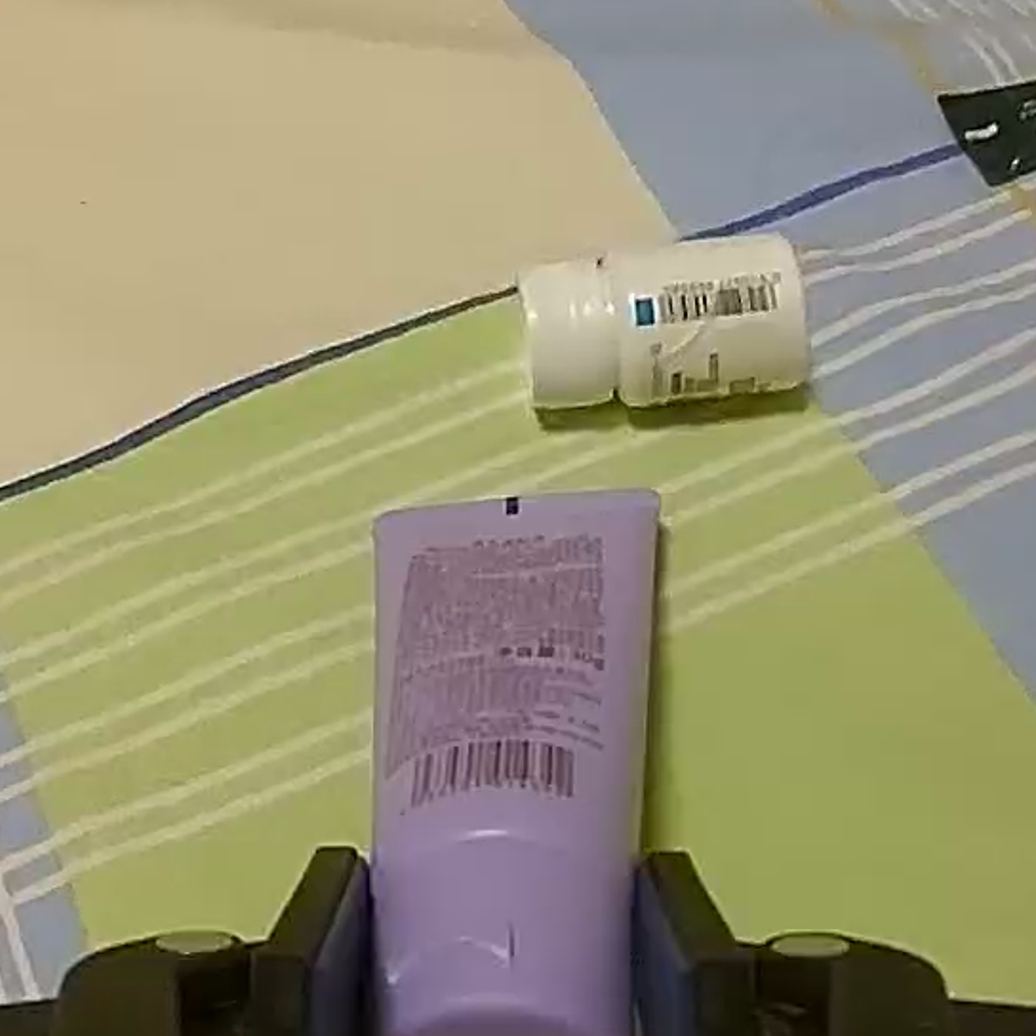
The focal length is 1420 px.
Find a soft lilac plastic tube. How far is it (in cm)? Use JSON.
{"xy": [511, 606], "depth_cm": 18.1}
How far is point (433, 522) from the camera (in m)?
0.211
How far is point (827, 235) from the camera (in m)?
0.269
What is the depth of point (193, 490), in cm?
24.2
